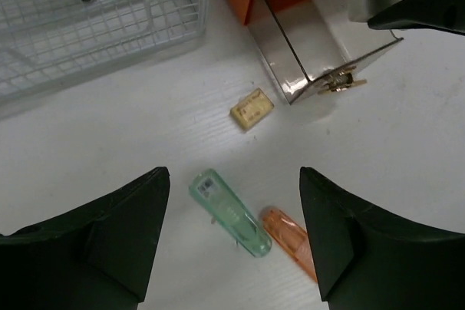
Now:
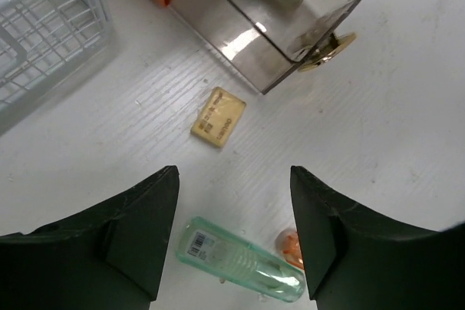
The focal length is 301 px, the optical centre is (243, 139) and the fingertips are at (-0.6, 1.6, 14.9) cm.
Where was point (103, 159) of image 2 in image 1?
[167, 109]
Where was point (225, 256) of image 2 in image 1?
[220, 201]
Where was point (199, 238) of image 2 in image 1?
[208, 182]
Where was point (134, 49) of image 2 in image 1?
[214, 46]
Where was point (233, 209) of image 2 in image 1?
[239, 175]
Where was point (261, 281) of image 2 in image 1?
[239, 231]
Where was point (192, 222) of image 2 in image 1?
[207, 171]
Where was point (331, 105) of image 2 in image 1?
[337, 131]
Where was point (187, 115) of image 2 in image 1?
[232, 100]
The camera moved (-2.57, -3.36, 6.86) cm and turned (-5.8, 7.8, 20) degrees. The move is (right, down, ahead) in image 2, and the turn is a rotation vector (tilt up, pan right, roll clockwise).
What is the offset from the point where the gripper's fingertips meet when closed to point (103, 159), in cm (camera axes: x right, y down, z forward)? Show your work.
Same point in image 1: (167, 109)
Lens distortion: small
Without the rotation = (167, 109) rotated by (5.8, -7.8, -20) degrees = (110, 113)
Parallax in y = 113 - 159 = -46 px
Pixels from centre = 113 - 139 = -26 px
Depth = (focal length * move down - pixels from centre * move ahead) / parallax = (301 * (-3.36) - (-26) * 6.86) / (-46) = (-1011.36 - (-178.36)) / (-46) = -833 / (-46) = 18.1 cm
Right of the camera = (x - centre x) * depth / focal length = (103 - 243) * 18.1 / 301 = -8.4 cm
Down from the camera = (y - centre y) * depth / focal length = (159 - 139) * 18.1 / 301 = 1.2 cm
From the fingertips = (right, down, depth) - fingertips = (-8.4, 1.2, 18.1) - (-0.6, 1.6, 14.9) = (-7.8, -0.4, 3.2) cm
Is that point where the fingertips would close? no
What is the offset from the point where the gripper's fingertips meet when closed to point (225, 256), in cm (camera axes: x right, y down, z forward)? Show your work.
Same point in image 1: (220, 201)
Lens distortion: small
Without the rotation = (220, 201) rotated by (5.8, -7.8, -20) degrees = (197, 182)
Parallax in y = 182 - 256 = -74 px
Pixels from centre = 182 - 139 = 43 px
Depth = (focal length * move down - pixels from centre * move ahead) / parallax = (301 * (-3.36) - 43 * 6.86) / (-74) = (-1011.36 - 294.98) / (-74) = -1306.34 / (-74) = 17.7 cm
Right of the camera = (x - centre x) * depth / focal length = (225 - 243) * 17.7 / 301 = -1.1 cm
Down from the camera = (y - centre y) * depth / focal length = (256 - 139) * 17.7 / 301 = 6.9 cm
From the fingertips = (right, down, depth) - fingertips = (-1.1, 6.9, 17.7) - (-0.6, 1.6, 14.9) = (-0.5, 5.3, 2.8) cm
Is that point where the fingertips would close? no
